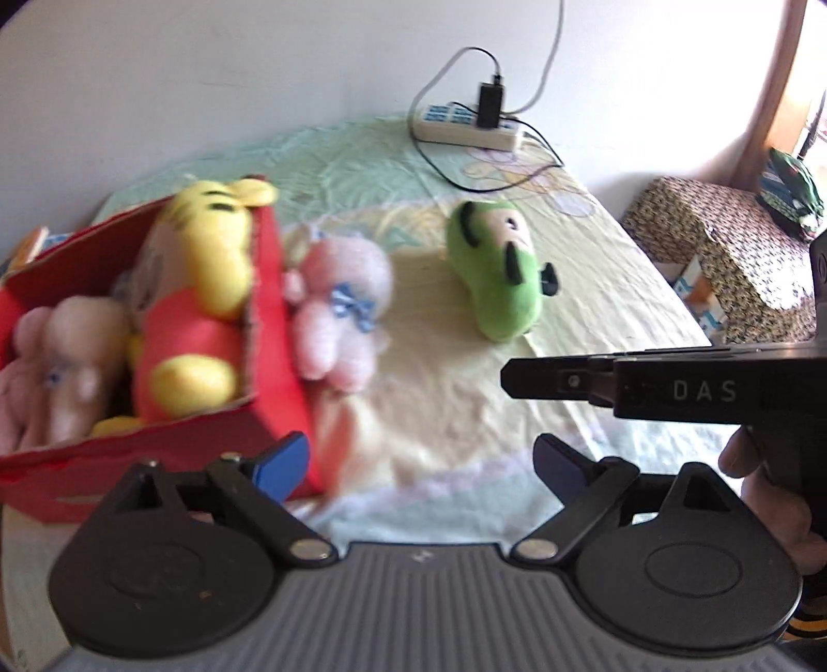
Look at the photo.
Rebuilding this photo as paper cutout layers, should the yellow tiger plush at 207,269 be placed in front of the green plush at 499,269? Yes.
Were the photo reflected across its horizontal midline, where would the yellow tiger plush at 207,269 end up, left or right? Left.
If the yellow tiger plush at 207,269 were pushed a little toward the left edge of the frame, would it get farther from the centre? Yes.
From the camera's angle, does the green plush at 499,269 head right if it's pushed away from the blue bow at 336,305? Yes.
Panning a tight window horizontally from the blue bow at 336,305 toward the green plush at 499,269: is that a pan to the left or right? Right.
